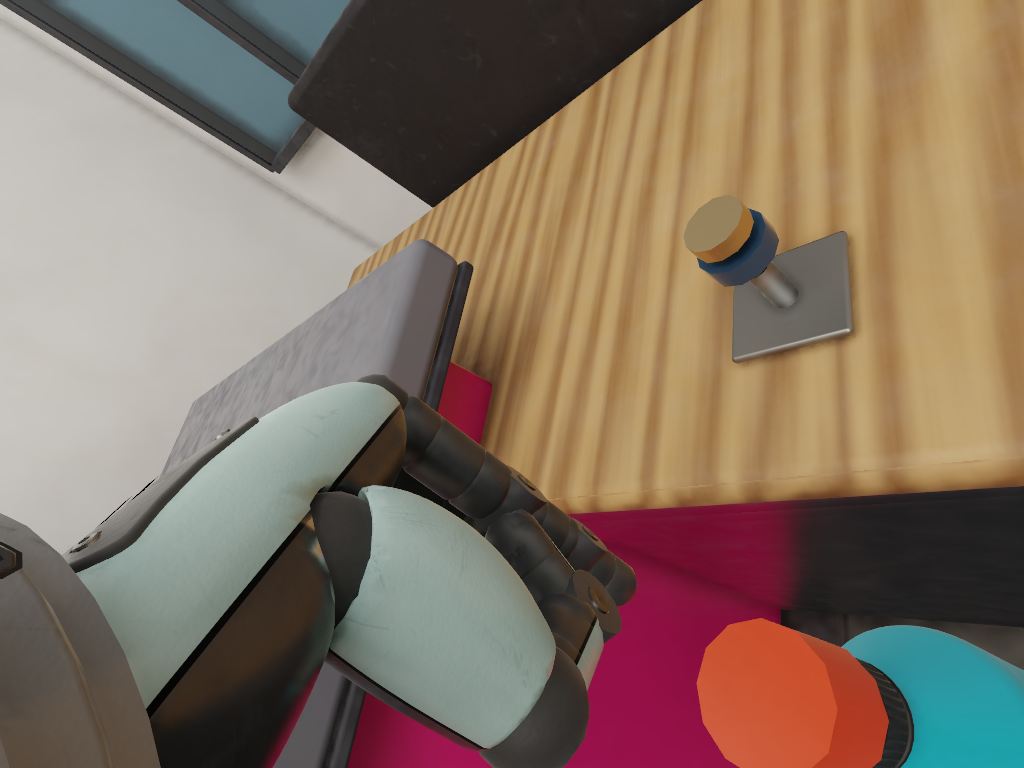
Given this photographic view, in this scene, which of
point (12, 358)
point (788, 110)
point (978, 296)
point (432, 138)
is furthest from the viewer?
point (12, 358)

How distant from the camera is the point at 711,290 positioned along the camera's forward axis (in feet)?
1.701

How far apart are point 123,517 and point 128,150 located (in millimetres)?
1921

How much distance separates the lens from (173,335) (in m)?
1.558

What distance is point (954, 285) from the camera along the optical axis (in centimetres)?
36.7

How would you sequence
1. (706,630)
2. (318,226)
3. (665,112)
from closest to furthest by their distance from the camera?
(665,112) < (706,630) < (318,226)

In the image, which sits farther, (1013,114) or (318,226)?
(318,226)

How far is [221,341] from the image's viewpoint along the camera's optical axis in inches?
64.36

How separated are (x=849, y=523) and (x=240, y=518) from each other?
1.930ft

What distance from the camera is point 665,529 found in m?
0.681

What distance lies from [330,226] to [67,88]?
28.91 inches

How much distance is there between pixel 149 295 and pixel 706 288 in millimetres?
1525

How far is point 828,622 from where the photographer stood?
3.322 feet

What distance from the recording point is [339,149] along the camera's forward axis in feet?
5.405

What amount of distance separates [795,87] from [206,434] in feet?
3.287

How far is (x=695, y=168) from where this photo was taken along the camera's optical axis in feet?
1.981

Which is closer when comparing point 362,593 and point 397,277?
point 362,593

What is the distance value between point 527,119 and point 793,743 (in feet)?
3.312

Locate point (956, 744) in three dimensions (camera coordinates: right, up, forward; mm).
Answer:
(124, -101, 163)

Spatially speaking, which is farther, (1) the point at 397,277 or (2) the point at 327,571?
(1) the point at 397,277

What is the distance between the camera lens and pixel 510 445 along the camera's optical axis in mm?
649

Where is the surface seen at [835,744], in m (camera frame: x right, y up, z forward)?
(0.069, -0.077, 0.124)

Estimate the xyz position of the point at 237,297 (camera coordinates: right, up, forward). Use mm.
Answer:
(-792, 249, 1689)
